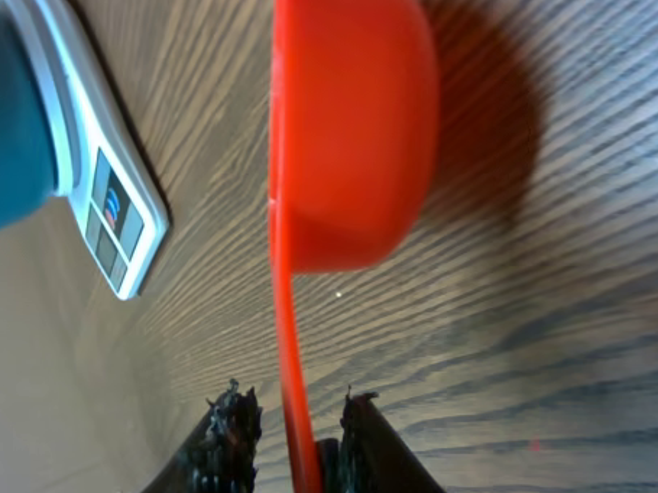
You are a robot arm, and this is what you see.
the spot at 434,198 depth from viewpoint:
12 centimeters
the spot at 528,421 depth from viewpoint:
12 centimeters
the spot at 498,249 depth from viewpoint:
11 centimeters
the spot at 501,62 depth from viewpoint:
10 centimeters
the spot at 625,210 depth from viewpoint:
9 centimeters
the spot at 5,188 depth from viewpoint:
27 centimeters
